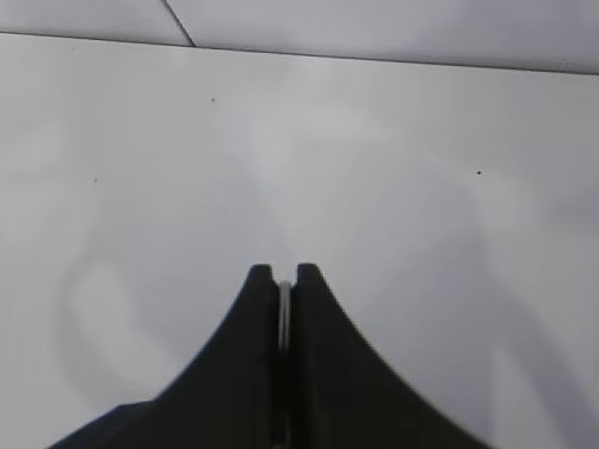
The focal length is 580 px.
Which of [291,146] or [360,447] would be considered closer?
[360,447]

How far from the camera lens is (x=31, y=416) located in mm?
314

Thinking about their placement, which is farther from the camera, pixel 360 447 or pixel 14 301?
pixel 14 301

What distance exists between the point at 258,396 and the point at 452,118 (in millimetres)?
263

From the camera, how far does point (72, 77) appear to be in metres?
0.39

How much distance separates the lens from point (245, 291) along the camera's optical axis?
0.342ft

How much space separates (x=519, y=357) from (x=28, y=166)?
308 mm

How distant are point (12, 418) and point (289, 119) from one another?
0.22 meters

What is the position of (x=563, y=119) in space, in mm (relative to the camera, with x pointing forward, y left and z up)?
(295, -134, 53)

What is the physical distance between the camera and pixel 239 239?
31.7 centimetres

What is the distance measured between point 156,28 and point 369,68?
14.3 cm

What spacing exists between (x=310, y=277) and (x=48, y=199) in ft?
0.97

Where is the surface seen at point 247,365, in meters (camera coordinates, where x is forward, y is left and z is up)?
(0.082, 0.007, -0.020)

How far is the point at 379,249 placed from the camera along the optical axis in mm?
296

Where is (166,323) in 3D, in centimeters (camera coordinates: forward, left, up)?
(31.2, 7.1, -5.3)

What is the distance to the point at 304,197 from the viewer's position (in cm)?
31.6

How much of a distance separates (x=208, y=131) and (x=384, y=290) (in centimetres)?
14.4

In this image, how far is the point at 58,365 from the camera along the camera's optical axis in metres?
0.32

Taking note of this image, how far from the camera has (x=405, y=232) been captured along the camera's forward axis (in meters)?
0.30

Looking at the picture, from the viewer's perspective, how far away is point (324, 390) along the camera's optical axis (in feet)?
0.25

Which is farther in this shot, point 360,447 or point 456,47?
point 456,47
